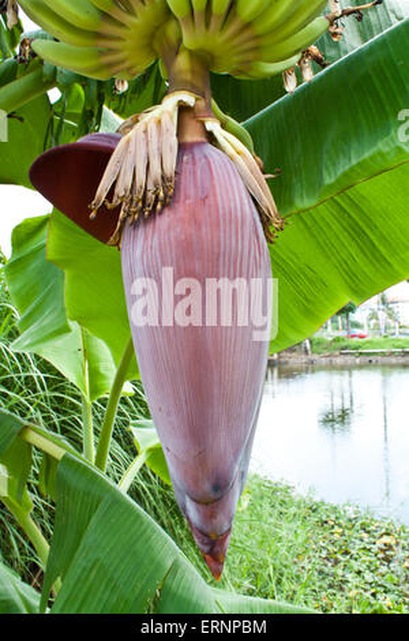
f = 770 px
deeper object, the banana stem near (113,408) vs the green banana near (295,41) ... the banana stem
